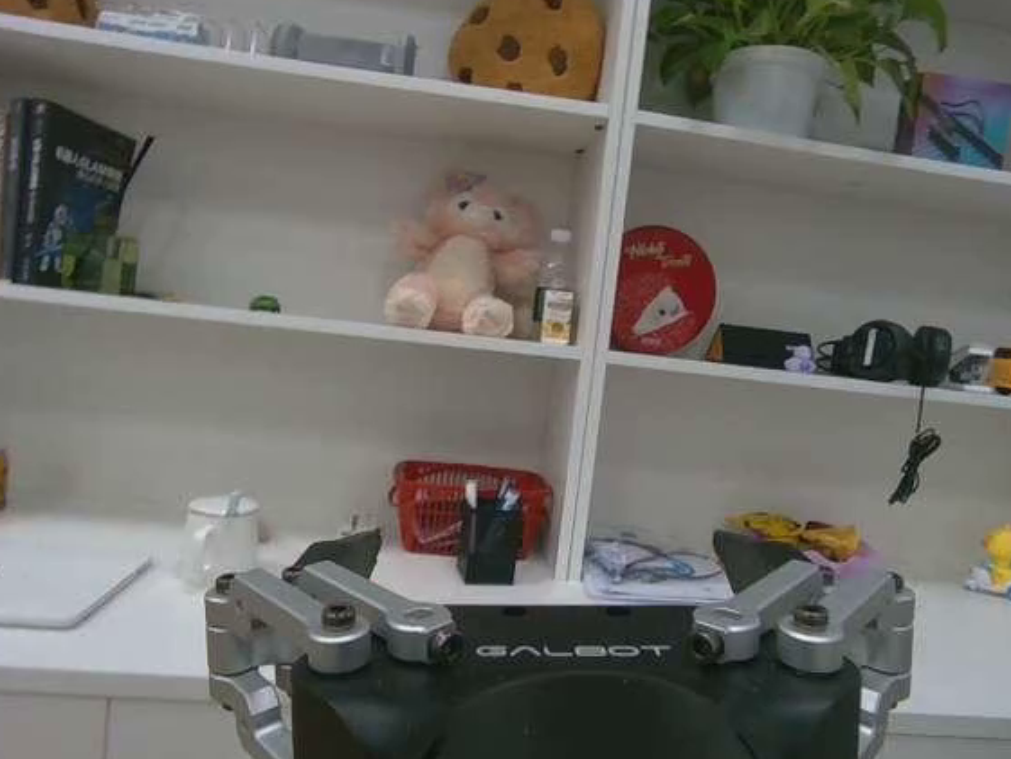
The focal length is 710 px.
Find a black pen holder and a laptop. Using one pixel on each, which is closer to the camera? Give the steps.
Black pen holder: at (489, 543), depth: about 99.3 cm
Laptop: at (27, 585), depth: about 80.3 cm
Comparison: 80.3 < 99.3
Closer to the camera: laptop
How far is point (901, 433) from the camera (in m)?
1.347
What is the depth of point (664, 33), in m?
1.120
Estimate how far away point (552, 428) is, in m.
1.204
